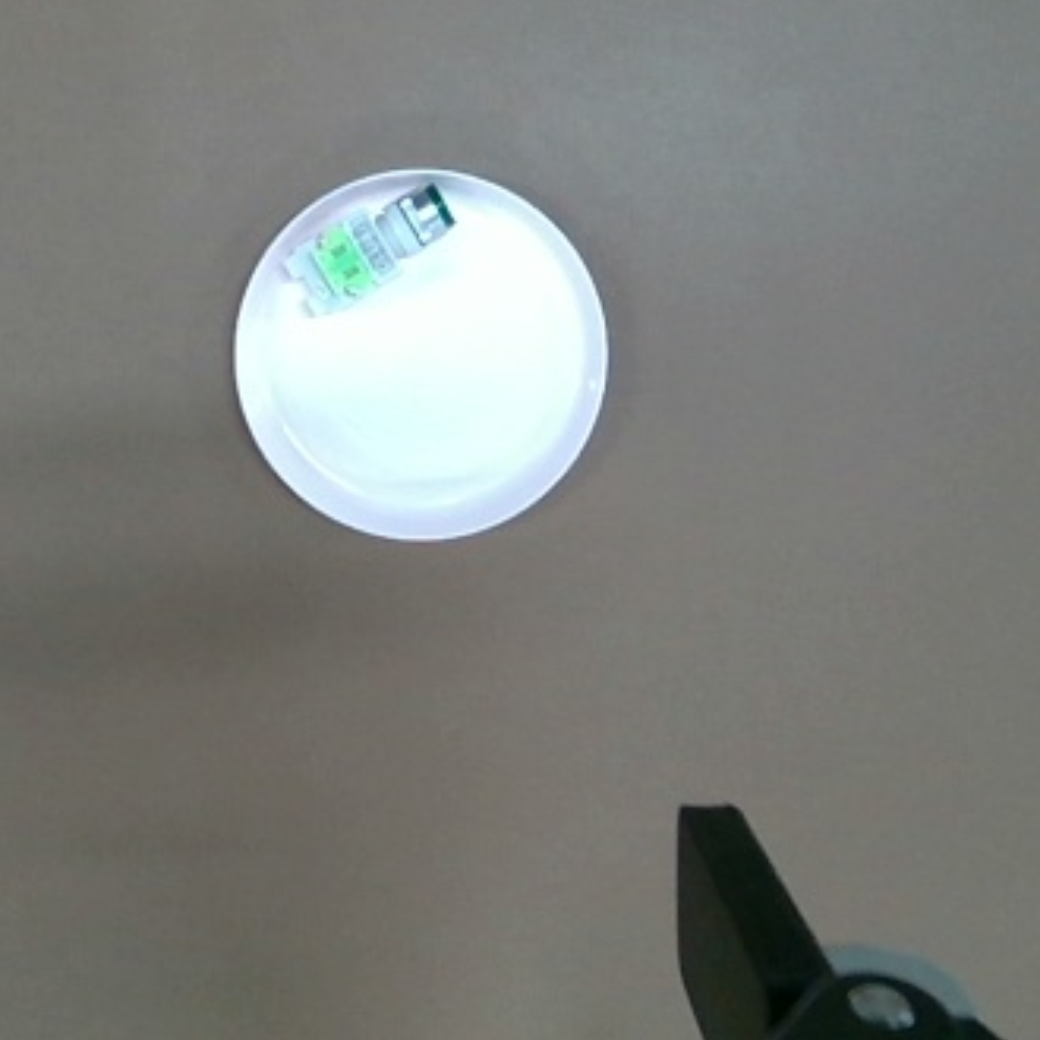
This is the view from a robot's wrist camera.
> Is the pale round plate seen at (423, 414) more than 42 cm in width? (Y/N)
N
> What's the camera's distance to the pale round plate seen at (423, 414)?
Roughly 61.9 cm
